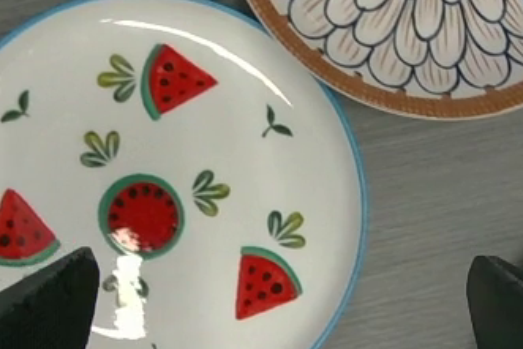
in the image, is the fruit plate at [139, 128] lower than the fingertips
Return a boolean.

False.

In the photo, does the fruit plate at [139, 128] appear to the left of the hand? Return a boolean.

True

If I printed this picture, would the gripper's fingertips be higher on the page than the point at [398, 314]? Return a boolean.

True.

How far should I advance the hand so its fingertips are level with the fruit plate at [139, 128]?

About 0.130 metres, forward only.

